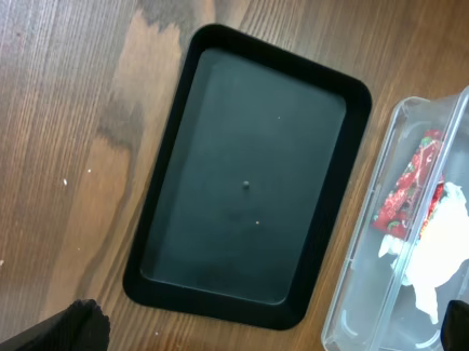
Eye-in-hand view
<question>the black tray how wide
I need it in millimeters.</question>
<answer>Roughly 202 mm.</answer>
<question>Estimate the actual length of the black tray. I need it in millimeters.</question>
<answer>Roughly 293 mm.</answer>
